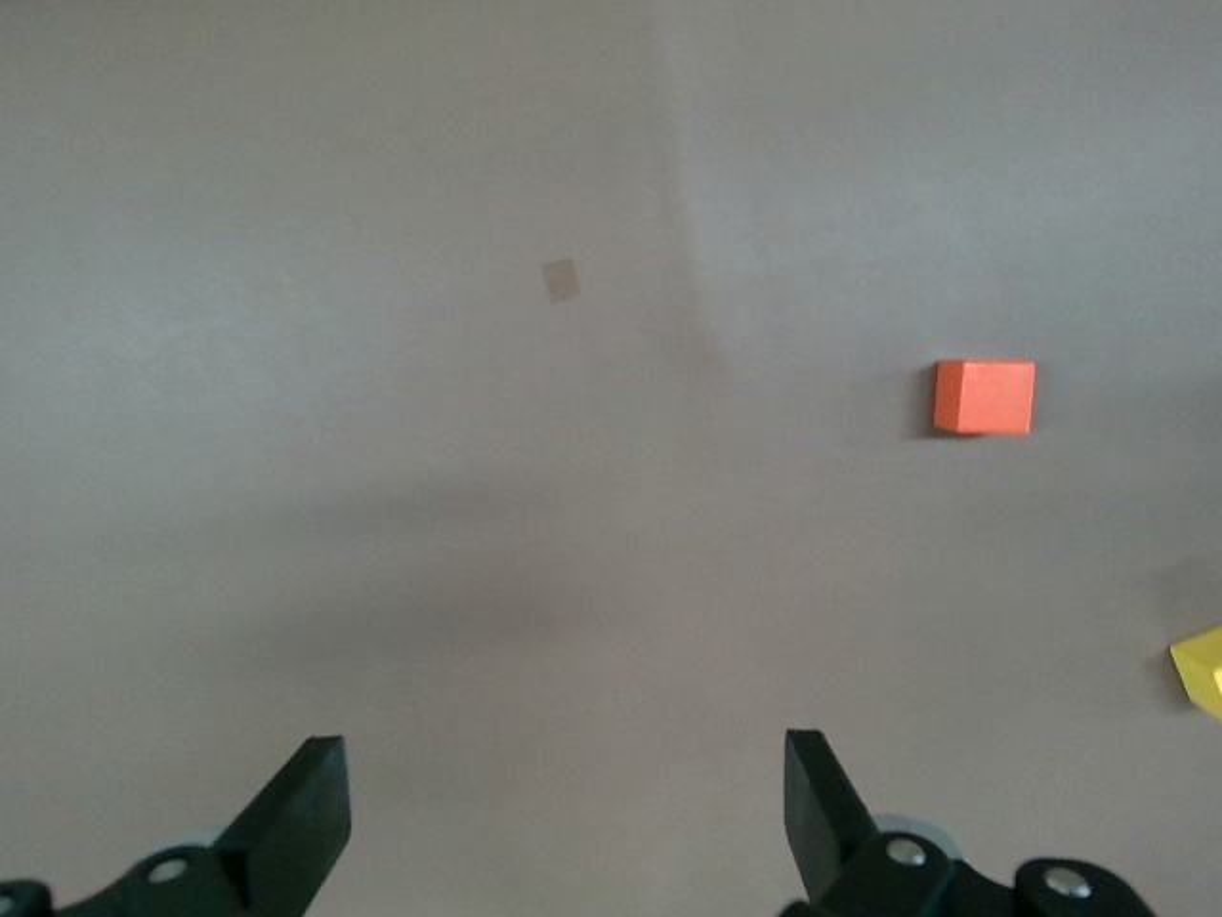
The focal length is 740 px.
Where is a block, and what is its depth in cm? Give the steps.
Position in the image: (986, 396)
Opposite edges: (984, 360), (984, 432)
Apparent size = 432 - 360 = 72 px
Actual size ≈ 4.9 cm
Depth = focal length · actual size / apparent size = 740 · 4.9 / 72 = 50.4 cm
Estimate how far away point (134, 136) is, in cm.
55.2
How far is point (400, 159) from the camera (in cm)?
54.4
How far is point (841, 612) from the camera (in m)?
0.578
